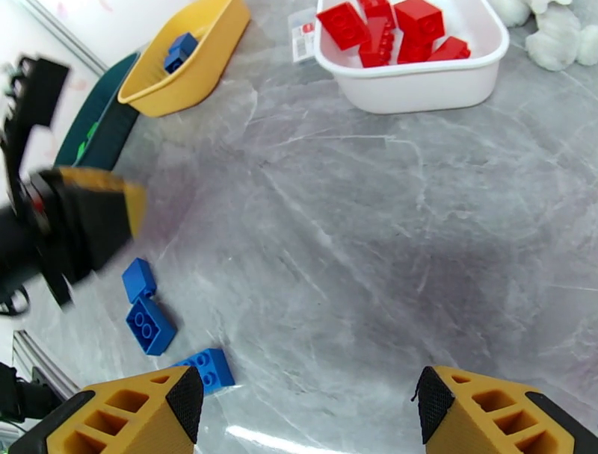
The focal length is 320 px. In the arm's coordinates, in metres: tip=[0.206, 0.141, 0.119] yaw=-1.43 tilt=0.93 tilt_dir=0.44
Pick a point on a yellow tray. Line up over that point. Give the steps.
Yellow tray: pixel (217, 22)
Going straight down, the gripper lands at: (373, 366)
Error right in the picture ≈ -0.142 m
Error up in the picture ≈ 0.381 m
Picture right, in the arm's axes = (cos(yaw), sin(yaw)) = (cos(-1.43), sin(-1.43)) = (0.140, -0.990)
Picture up, in the arm's axes = (-sin(yaw), cos(yaw)) = (0.990, 0.140)
Move = error right × picture right + error up × picture up = -0.142 × (0.140, -0.990) + 0.381 × (0.990, 0.140) = (0.357, 0.194) m
Goal = tip + move = (0.206, 0.141) + (0.357, 0.194) = (0.563, 0.335) m
Length of the move = √(0.357² + 0.194²) = 0.406 m
Lined up before the move (within 0.02 m)? 0.406 ≥ 0.02, so no
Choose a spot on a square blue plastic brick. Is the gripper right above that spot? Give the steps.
Square blue plastic brick: pixel (152, 330)
Going straight down, the gripper lands at: (373, 366)
Error right in the picture ≈ -0.185 m
Error up in the picture ≈ 0.022 m
Picture right, in the arm's axes = (cos(yaw), sin(yaw)) = (cos(-1.43), sin(-1.43)) = (0.140, -0.990)
Picture up, in the arm's axes = (-sin(yaw), cos(yaw)) = (0.990, 0.140)
Move = error right × picture right + error up × picture up = -0.185 × (0.140, -0.990) + 0.022 × (0.990, 0.140) = (-0.004, 0.186) m
Goal = tip + move = (0.206, 0.141) + (-0.004, 0.186) = (0.202, 0.327) m
Length of the move = √((-0.004)² + 0.186²) = 0.186 m
Lined up (within 0.02 m)? 0.186 ≥ 0.02, so no
